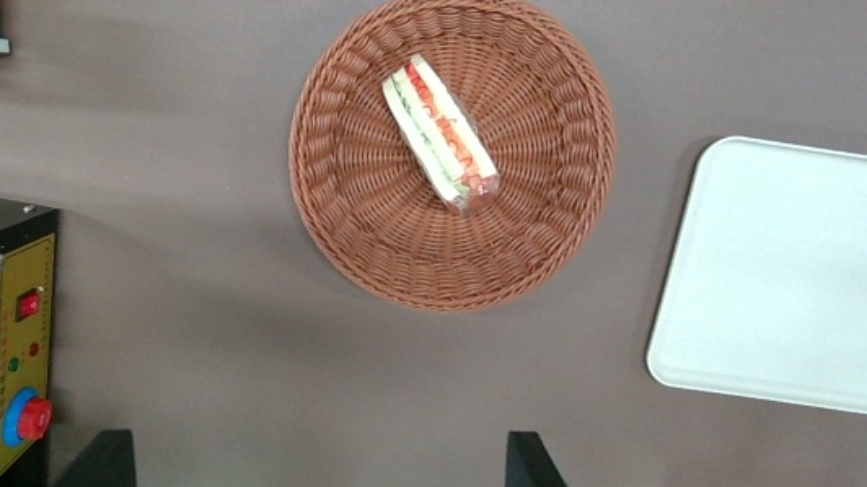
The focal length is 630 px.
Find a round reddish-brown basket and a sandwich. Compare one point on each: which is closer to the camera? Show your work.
Round reddish-brown basket: at (334, 181), depth ≈ 61.8 cm
Sandwich: at (444, 136), depth ≈ 52.2 cm
Depths: 52.2 < 61.8
Answer: sandwich
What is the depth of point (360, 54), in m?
0.574
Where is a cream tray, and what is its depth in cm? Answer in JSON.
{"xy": [792, 271], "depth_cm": 64.3}
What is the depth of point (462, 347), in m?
0.676
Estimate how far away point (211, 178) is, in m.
0.642
